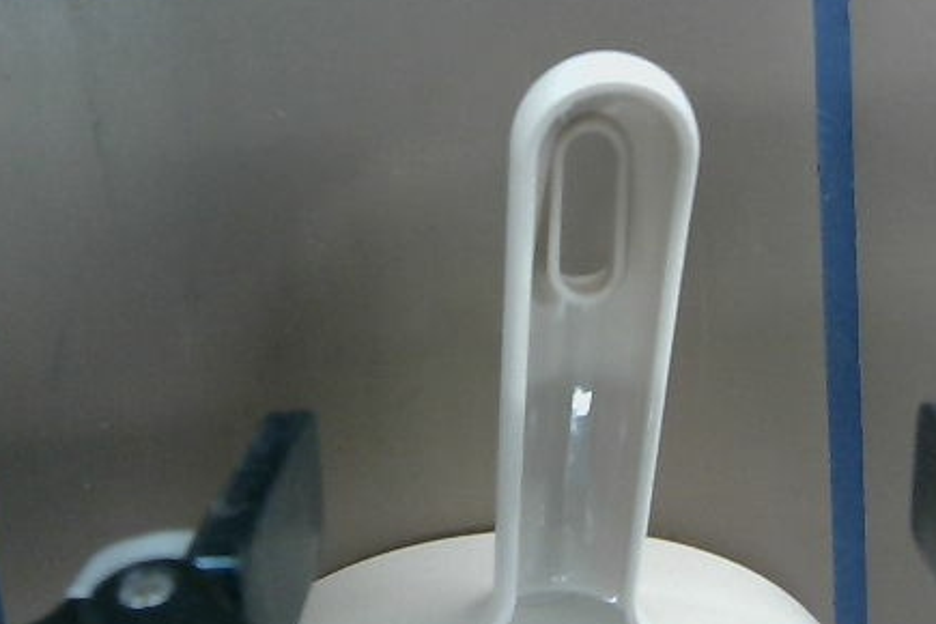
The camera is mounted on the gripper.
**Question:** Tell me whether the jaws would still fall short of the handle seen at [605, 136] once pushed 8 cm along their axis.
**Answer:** Yes

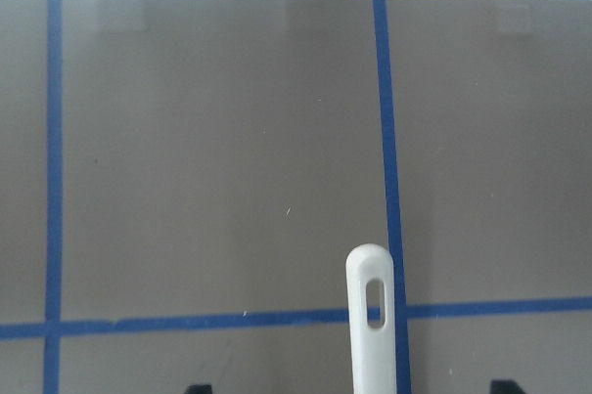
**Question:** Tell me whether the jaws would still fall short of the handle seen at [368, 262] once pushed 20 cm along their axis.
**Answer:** No

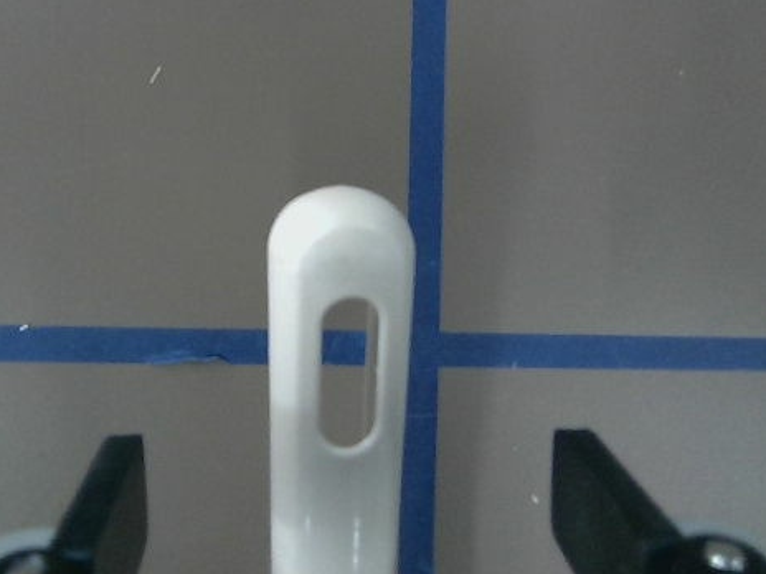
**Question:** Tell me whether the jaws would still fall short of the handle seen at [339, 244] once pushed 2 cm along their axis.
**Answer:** Yes

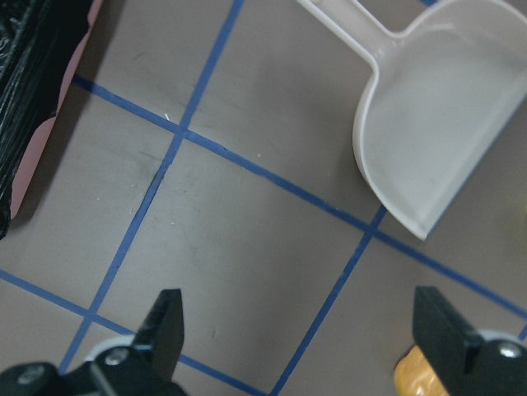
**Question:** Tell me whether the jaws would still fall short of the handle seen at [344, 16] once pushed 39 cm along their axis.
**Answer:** No

